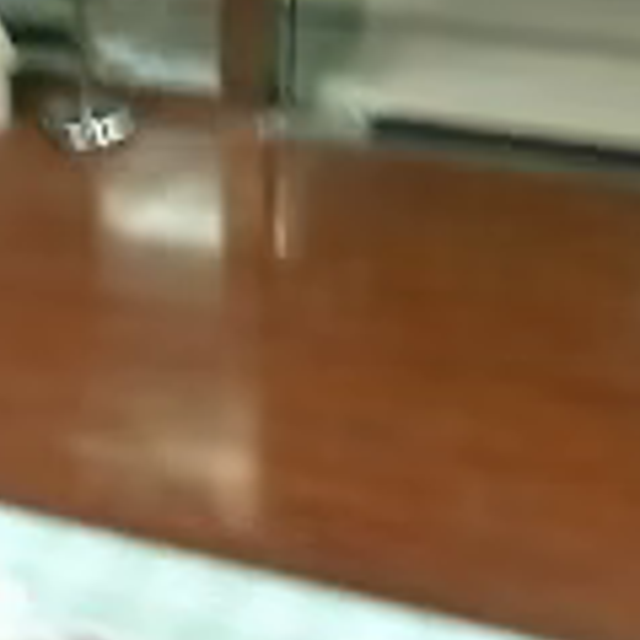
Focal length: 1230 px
* **the point at x=180, y=637 z-depth:** 87.3 centimeters
* **range to the point at x=535, y=94:** 194.3 centimeters
* **distance between the point at x=29, y=605 and the point at x=180, y=637:** 12.2 centimeters
